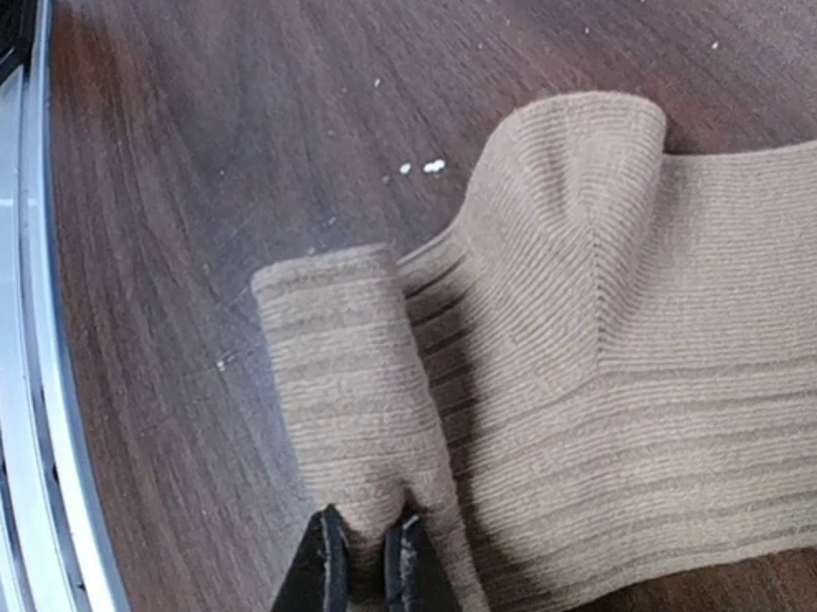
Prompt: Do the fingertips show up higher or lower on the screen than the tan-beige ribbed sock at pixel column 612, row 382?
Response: lower

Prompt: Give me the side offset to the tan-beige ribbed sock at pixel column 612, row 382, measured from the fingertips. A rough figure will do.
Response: 0.04 m right

